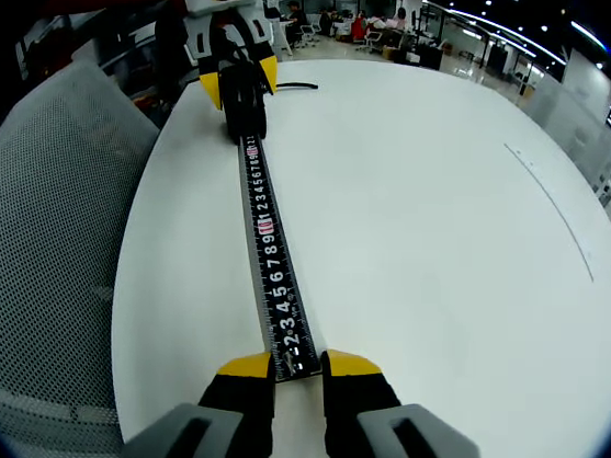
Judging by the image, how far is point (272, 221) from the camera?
0.17 m

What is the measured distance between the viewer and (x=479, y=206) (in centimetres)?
19.6

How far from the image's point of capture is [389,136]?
262 millimetres

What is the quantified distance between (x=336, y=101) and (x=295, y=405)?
1.229 ft

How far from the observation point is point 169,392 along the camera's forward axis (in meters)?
0.10

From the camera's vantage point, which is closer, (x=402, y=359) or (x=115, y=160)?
(x=402, y=359)

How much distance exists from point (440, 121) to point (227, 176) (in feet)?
1.11

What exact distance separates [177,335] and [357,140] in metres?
0.26

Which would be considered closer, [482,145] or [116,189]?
[116,189]

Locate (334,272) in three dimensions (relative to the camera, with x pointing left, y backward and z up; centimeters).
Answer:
(-2.0, -15.6, -3.0)

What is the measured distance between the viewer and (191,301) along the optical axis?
14.2 centimetres

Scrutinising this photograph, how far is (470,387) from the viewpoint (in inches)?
3.97

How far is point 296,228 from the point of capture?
178 millimetres

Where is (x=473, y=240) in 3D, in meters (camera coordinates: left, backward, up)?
(-0.153, -0.171, -0.008)

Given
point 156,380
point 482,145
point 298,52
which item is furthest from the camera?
point 298,52

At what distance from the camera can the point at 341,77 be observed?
1.331ft

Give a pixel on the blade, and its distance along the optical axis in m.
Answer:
[267, 230], 0.162 m

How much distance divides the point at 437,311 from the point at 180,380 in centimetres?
18.0

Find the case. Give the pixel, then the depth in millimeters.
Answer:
(245,95), 209 millimeters
